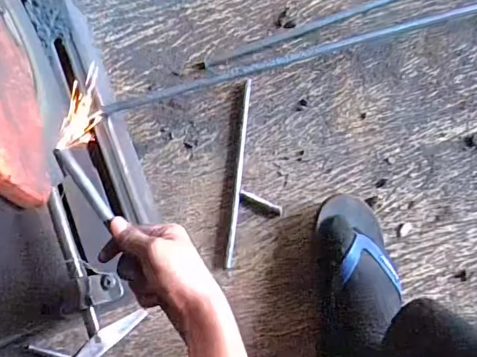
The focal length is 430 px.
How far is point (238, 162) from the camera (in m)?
0.62
